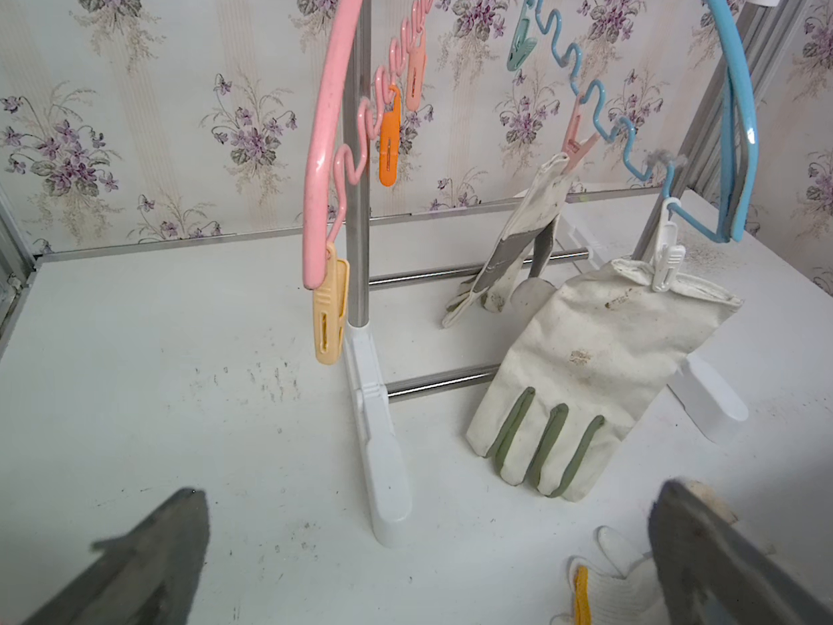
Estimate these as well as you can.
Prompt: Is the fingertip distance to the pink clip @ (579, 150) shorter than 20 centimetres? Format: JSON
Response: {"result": false}

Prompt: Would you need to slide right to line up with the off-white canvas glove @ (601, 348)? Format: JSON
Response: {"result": true}

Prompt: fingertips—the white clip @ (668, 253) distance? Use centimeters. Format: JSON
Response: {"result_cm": 31.5}

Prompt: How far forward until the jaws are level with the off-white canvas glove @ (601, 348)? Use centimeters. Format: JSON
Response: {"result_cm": 26.8}

